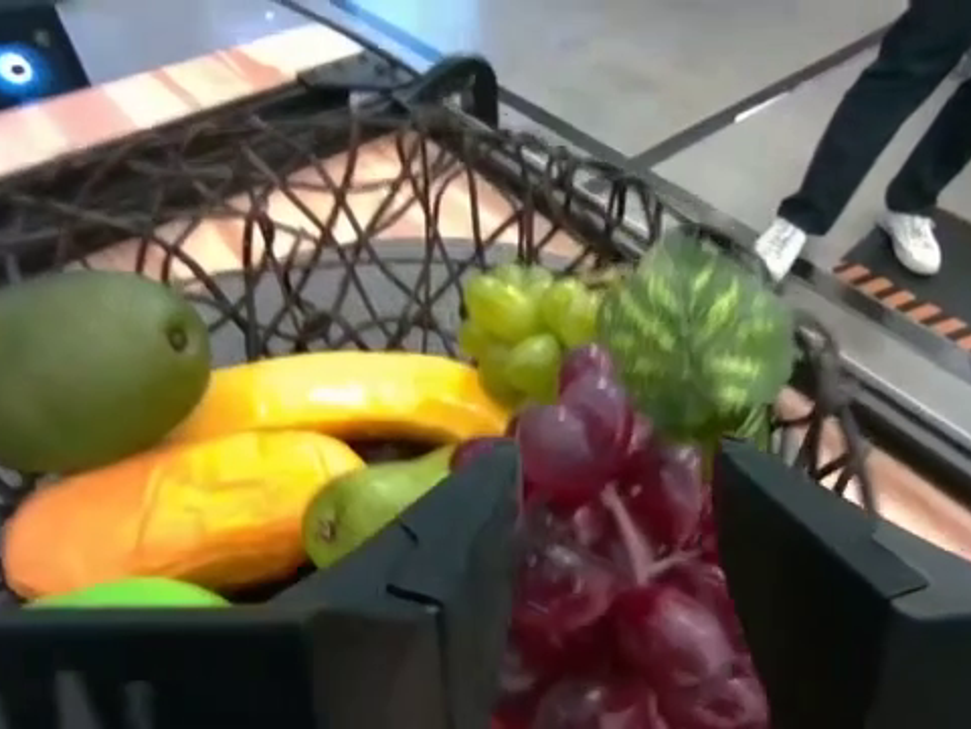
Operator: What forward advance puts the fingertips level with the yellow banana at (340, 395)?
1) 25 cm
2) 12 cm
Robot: 2)
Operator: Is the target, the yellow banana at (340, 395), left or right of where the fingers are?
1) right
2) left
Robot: 2)
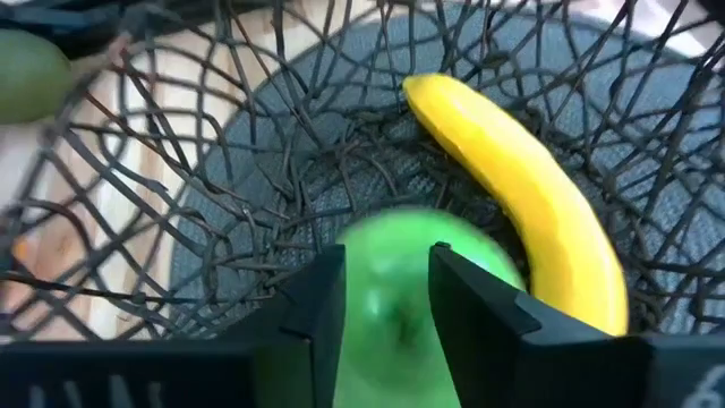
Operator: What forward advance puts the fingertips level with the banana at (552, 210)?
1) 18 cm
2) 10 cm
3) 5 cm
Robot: 3)
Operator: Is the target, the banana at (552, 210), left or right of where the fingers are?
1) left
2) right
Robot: 2)
